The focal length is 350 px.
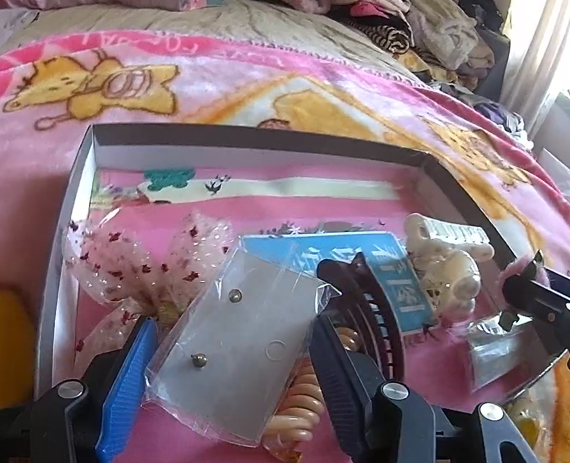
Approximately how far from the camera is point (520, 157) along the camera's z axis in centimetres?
54.3

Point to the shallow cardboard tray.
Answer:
(247, 152)

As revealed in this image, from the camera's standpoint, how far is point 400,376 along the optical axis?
0.140 m

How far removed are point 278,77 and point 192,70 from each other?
12.6cm

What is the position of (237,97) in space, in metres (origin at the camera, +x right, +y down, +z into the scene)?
(-0.051, -0.153, 0.371)

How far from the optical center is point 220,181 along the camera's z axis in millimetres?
244

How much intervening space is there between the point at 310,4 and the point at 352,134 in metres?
1.289

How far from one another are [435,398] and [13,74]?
0.513 m

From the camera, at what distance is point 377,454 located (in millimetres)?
63

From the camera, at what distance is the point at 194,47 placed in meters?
0.490

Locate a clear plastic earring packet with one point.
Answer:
(236, 349)

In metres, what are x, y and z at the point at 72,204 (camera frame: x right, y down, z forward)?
(-0.109, -0.015, 0.154)

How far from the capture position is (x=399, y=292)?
0.698ft

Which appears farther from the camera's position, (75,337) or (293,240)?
(293,240)

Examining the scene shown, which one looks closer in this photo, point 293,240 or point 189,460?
point 189,460

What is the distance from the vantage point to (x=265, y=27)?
2.754ft

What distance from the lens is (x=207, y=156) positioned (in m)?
0.245

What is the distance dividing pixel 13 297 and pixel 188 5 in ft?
3.496

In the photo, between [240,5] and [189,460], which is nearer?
[189,460]
